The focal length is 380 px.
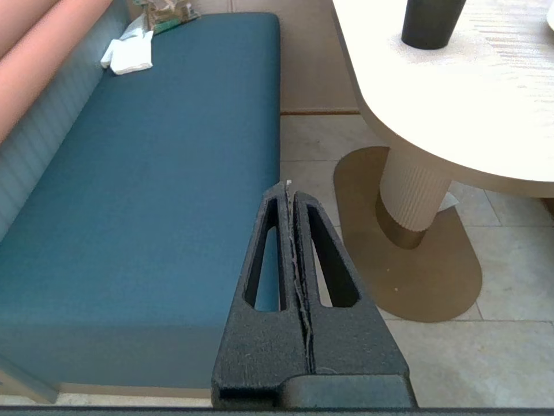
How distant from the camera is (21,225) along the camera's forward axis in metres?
0.690

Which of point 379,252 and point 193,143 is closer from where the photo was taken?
point 193,143

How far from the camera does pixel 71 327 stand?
562mm

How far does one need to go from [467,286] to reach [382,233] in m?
0.300

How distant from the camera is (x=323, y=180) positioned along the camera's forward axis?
4.894ft

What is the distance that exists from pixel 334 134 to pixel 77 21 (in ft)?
3.612

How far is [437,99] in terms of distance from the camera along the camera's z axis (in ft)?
1.420

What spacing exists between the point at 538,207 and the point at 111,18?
1.614m

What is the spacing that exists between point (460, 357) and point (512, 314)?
0.231 metres

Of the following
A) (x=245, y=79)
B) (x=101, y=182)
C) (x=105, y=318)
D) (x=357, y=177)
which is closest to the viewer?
(x=105, y=318)

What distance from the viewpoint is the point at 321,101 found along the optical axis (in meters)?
1.746

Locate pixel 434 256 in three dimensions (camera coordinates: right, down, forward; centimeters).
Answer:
(51.1, 15.7, 126.1)

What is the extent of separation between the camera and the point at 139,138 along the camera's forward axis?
2.835ft

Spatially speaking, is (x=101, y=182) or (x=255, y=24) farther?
(x=255, y=24)

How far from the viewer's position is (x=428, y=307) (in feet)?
3.760

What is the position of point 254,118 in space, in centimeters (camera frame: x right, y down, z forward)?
(-5.4, -21.4, 90.4)

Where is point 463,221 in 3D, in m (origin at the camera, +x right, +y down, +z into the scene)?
(0.655, 0.048, 1.378)

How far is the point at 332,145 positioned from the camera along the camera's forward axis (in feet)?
5.358

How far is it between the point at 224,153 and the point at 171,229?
226mm

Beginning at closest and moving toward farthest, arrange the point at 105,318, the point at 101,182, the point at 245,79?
the point at 105,318 → the point at 101,182 → the point at 245,79

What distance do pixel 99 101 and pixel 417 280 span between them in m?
1.065

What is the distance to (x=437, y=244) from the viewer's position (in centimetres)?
129.0

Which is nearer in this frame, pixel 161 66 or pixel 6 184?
pixel 6 184
